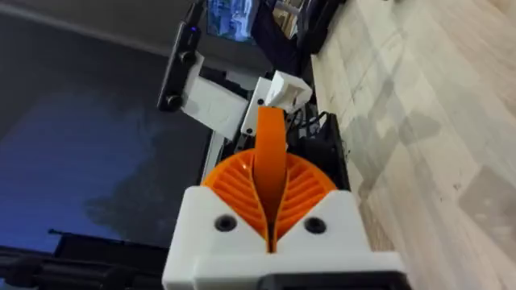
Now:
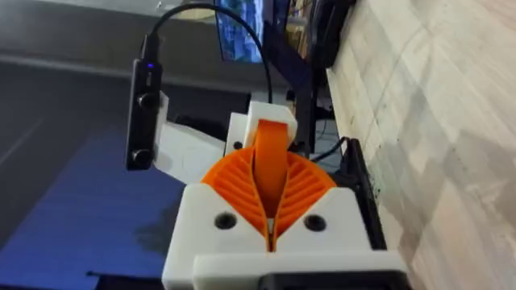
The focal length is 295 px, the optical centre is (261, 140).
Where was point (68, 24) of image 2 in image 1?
out of view
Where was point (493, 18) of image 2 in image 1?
[443, 32]
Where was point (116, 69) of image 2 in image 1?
[88, 27]
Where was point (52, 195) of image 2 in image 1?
[10, 150]
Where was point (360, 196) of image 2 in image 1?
[334, 156]
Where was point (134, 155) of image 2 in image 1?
[168, 99]
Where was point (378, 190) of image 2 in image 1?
[348, 151]
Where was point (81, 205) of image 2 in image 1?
[43, 163]
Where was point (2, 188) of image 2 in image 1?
out of view
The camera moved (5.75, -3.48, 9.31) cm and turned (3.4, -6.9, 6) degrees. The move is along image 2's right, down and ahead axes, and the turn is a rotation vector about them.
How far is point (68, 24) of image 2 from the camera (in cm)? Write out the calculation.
In image 1: out of view, so can't triangulate
Estimated depth ≈ 266.7 cm
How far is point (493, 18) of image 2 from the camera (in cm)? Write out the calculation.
In image 1: (443, 32)
Lens distortion: small
Without the rotation = (443, 32) rotated by (-3.4, 6.9, -6) degrees = (479, 22)
Disparity in x = 479 − 493 = -14 px
Pixels from centre = 479 − 261 = 218 px
Depth = (focal length × move right − pixels from centre × move ahead) / disparity = (295 × 5.75 − 218 × 9.31) / (-14) = (1696.25 − 2029.58) / (-14) = -333.33 / (-14) = 23.8 cm
